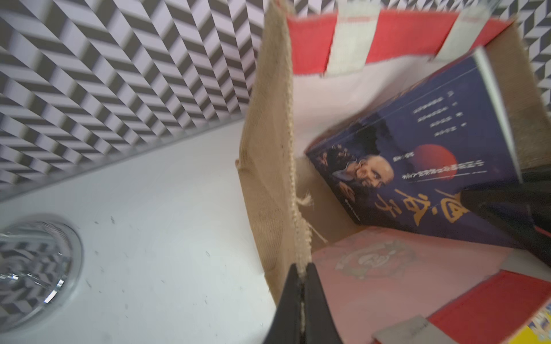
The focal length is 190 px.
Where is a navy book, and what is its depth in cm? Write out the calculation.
Location: (433, 145)
Opposite edges: (393, 98), (471, 241)
Size in the image = √((471 - 393)² + (241 - 98)²) = 163 px
True size ≈ 14.8 cm
Depth = focal length × true size / size in the image = 190 × 14.8 / 163 = 17.3 cm
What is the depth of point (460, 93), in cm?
13.8
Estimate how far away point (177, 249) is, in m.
0.34
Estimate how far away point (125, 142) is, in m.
0.38
